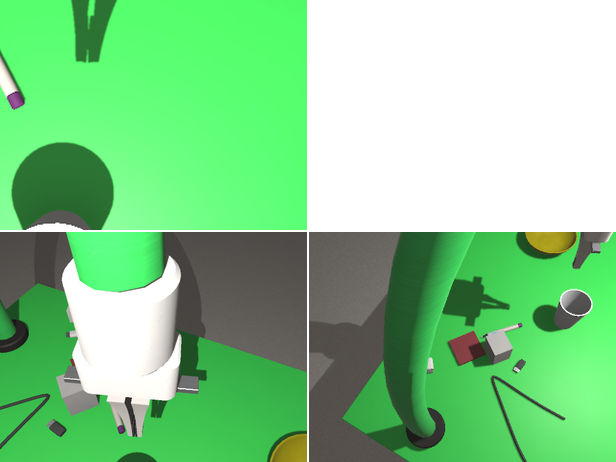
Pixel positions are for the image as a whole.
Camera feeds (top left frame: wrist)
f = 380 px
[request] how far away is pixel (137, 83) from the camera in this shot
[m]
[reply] 0.328
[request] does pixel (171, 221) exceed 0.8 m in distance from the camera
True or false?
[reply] False
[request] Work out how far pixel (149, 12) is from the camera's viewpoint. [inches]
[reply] 13.1
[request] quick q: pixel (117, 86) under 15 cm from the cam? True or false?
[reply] False
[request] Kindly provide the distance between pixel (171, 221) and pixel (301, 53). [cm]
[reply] 17.8
